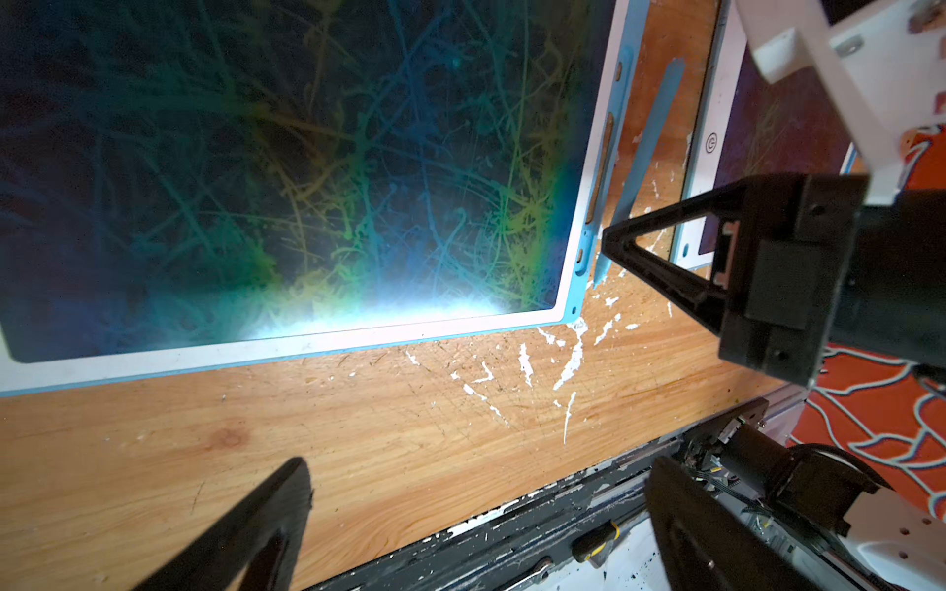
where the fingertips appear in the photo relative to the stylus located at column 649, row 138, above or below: Below.
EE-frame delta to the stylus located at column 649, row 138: 110 millimeters right, 72 millimeters up, 166 millimeters forward.
